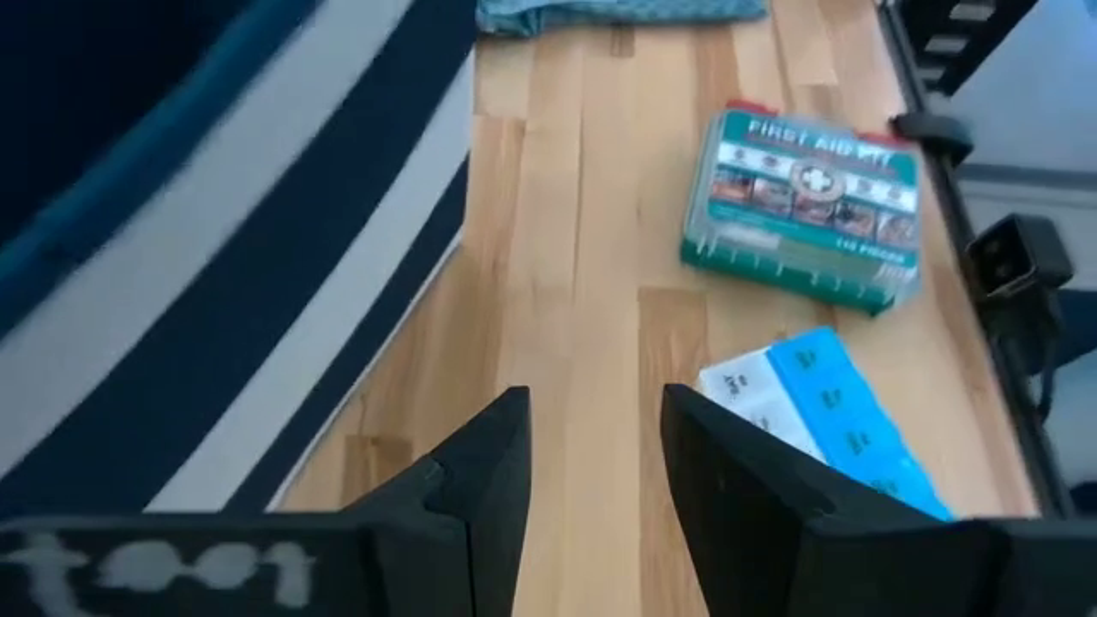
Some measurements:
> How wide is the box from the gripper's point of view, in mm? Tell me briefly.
I'd say 142 millimetres.
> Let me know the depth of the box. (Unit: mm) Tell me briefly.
Its depth is about 354 millimetres.
